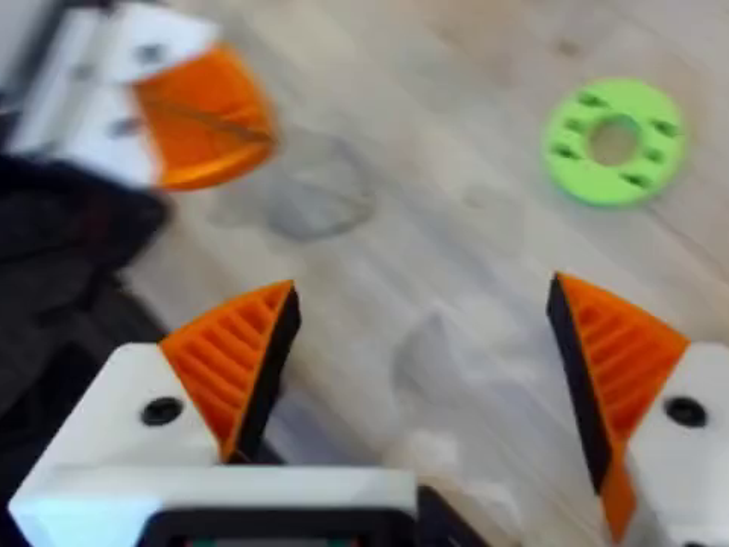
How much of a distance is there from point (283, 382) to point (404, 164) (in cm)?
19.4

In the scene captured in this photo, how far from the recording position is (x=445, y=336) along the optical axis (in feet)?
1.338

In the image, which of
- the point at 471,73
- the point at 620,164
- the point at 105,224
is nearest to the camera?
the point at 620,164

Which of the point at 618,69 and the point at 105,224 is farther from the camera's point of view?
the point at 105,224

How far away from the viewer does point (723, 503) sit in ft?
0.294

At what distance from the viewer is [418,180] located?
0.419 meters

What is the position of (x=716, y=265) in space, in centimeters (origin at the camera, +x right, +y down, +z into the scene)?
(23.8, -0.6, 35.9)

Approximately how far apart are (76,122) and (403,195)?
22.0 cm

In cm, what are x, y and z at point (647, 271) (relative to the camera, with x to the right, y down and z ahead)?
(19.6, -0.2, 37.1)

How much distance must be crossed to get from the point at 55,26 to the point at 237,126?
10.0 centimetres

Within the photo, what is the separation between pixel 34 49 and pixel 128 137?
0.189ft

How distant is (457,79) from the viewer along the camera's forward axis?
41.5cm

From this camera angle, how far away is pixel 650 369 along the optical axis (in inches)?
4.86

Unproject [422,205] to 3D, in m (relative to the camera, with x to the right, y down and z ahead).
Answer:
(0.044, -0.051, 0.417)

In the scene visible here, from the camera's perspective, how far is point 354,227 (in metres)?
0.431

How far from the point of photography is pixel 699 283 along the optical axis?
1.186 feet

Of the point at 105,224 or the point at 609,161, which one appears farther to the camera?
the point at 105,224

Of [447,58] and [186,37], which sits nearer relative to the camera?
[186,37]

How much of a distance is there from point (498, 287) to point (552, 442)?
11.5 cm

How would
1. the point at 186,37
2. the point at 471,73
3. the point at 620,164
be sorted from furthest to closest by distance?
the point at 471,73 > the point at 620,164 > the point at 186,37

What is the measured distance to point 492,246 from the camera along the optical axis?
0.401 metres

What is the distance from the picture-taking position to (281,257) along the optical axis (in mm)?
447

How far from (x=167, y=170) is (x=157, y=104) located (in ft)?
0.113
